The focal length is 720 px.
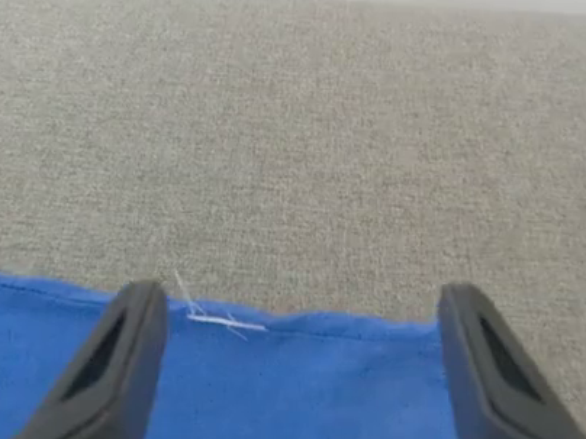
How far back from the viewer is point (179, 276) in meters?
0.24

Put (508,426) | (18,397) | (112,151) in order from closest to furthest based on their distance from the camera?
(508,426) < (18,397) < (112,151)

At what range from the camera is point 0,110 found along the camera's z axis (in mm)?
303

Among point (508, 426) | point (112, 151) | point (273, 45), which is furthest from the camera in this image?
point (273, 45)

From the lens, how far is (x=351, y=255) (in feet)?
0.82

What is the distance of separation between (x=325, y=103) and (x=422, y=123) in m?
0.04

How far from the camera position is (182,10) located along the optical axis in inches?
15.17

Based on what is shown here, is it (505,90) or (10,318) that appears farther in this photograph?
(505,90)

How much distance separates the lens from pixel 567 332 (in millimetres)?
232

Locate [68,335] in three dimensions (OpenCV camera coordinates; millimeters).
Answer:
(-69, 36, 220)

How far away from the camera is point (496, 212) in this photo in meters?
0.27

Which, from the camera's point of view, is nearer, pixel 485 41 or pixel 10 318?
pixel 10 318

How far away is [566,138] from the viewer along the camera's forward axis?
12.12 inches

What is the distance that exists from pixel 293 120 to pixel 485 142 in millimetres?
81

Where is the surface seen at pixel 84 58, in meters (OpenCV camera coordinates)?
(-0.096, -0.074, 0.338)

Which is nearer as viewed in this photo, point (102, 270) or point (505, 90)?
point (102, 270)

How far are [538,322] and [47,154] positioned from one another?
7.58 inches

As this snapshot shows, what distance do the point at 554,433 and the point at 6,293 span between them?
194 millimetres

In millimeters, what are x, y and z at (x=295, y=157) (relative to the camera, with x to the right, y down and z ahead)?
(1, -25, 287)

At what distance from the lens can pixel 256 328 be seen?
0.735 feet

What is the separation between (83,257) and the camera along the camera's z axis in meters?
0.24

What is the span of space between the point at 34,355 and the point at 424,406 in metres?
0.12

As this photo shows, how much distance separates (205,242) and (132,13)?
0.593ft
